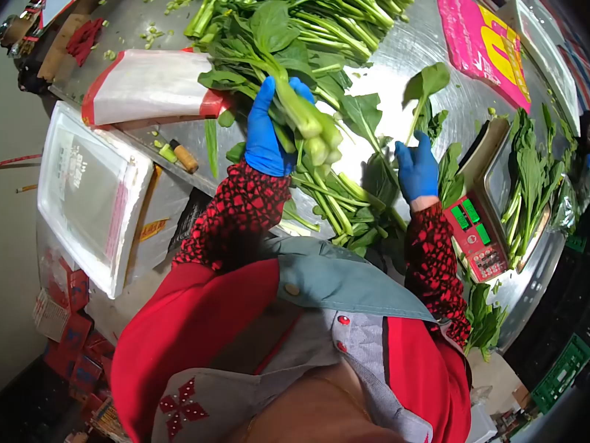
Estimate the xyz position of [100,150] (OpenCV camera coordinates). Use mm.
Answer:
(-504, -184, 406)

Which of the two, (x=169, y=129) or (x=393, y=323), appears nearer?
(x=393, y=323)

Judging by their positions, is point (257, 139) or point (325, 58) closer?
point (257, 139)

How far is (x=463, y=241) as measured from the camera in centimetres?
41.5

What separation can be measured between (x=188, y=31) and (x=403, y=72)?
496mm

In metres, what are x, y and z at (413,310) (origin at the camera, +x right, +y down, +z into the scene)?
(0.134, 0.099, 0.215)

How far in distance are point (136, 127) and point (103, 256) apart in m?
0.386

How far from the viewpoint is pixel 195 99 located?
0.368m

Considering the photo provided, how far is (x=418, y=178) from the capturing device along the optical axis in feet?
0.947

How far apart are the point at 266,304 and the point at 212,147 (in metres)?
0.354

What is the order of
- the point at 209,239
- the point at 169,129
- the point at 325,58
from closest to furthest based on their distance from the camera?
the point at 209,239
the point at 325,58
the point at 169,129

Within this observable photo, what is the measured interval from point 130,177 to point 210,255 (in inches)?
12.82

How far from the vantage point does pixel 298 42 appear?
0.322 m

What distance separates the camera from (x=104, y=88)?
0.985 feet

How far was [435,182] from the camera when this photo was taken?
0.961 feet

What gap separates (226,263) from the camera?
30.0 centimetres

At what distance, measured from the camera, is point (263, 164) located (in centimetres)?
26.5

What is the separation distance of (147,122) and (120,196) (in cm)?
19.3

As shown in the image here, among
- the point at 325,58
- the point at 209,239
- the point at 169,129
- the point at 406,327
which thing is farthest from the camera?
the point at 169,129

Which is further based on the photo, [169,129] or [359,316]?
[169,129]

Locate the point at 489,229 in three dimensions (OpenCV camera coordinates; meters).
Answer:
(0.435, 0.021, 0.364)

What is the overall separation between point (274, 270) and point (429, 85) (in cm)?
42.1

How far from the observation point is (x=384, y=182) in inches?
16.11
